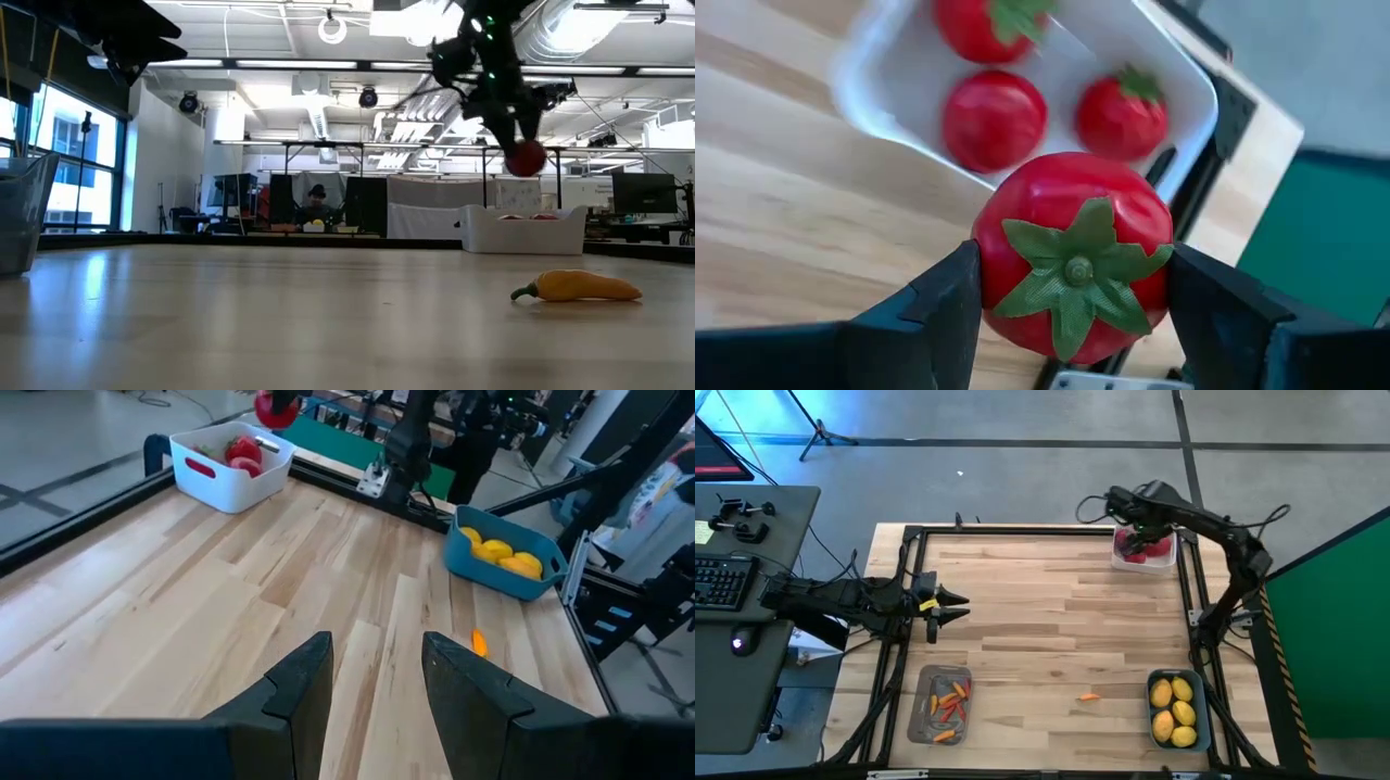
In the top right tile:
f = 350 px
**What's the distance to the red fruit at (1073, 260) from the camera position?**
about 91 mm

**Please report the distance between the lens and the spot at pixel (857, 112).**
about 231 mm

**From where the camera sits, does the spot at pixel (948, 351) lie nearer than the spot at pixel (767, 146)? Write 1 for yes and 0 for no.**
1

